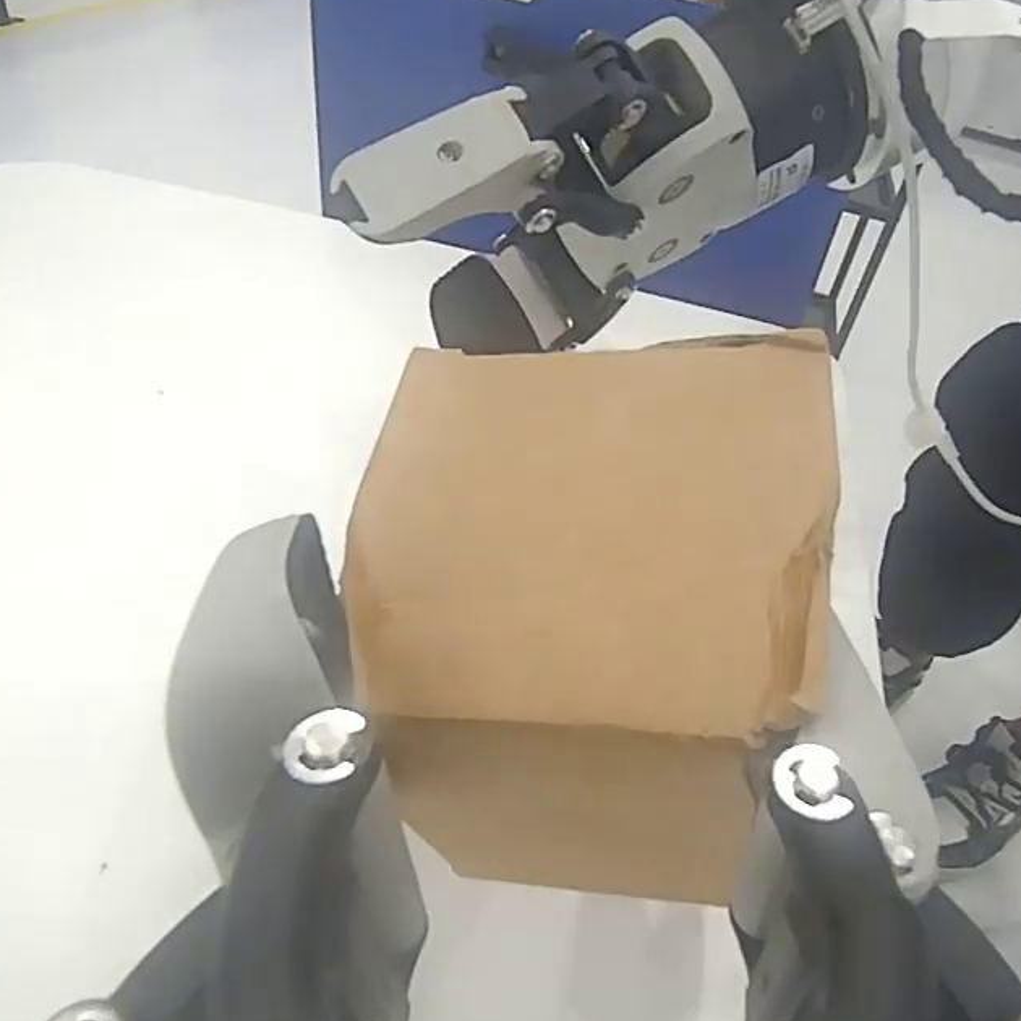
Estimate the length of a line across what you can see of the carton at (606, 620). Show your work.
Real size ≈ 6.4 cm
Edges: (347, 620), (835, 620)
Size in the image = 835 − 347 = 488 px
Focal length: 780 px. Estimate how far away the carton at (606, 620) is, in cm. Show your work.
Depth = focal length × real size / size in the image = 780 × 6.4 / 488 = 10.2 cm
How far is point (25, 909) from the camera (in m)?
0.198
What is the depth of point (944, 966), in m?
0.076
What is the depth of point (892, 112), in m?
0.220
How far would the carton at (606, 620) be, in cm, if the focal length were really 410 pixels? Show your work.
Depth = focal length × real size / size in the image = 410 × 6.4 / 488 = 5.4 cm
